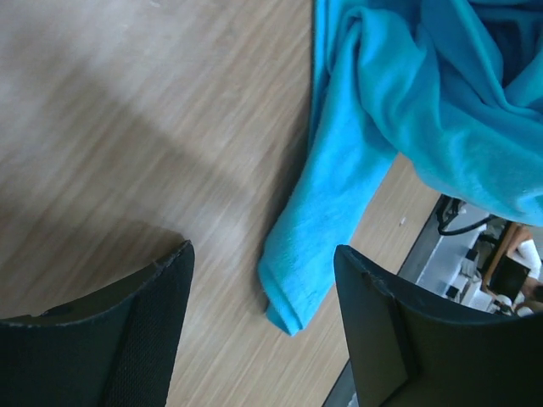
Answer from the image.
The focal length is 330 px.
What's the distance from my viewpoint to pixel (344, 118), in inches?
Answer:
6.8 inches
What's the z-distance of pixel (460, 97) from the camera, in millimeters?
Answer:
170 millimeters
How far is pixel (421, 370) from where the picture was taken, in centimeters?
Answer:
6.6 centimeters
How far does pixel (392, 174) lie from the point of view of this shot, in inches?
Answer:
12.0 inches
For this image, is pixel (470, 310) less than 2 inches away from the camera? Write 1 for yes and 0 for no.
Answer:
0
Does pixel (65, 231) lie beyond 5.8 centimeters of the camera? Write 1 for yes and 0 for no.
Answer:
1
